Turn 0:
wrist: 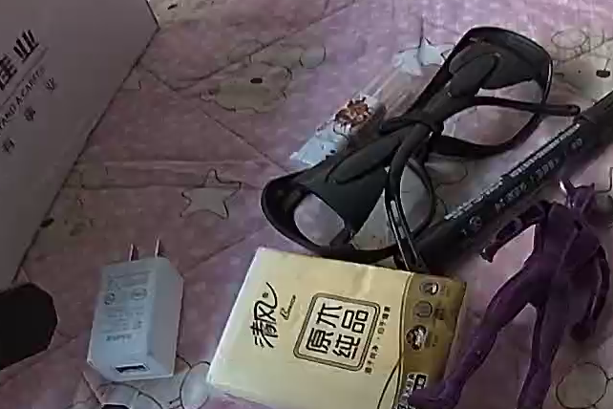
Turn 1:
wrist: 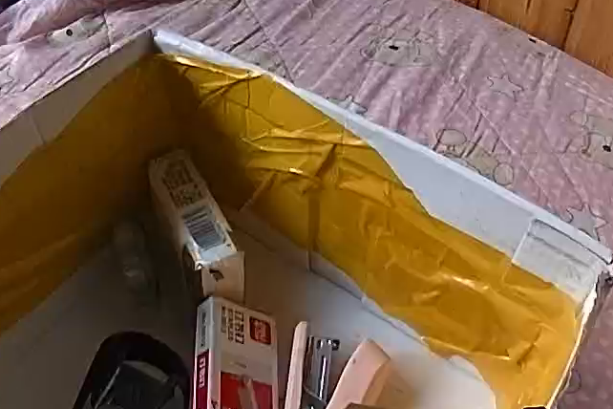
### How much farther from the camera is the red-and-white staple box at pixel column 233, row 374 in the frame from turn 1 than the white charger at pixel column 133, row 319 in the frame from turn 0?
46 millimetres.

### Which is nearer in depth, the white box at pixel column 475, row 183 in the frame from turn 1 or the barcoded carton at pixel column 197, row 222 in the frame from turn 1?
The white box.

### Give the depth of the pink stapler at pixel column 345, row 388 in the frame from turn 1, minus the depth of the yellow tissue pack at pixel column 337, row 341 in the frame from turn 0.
75 millimetres.

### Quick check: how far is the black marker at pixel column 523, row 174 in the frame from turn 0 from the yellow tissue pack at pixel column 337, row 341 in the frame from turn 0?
Roughly 99 millimetres.

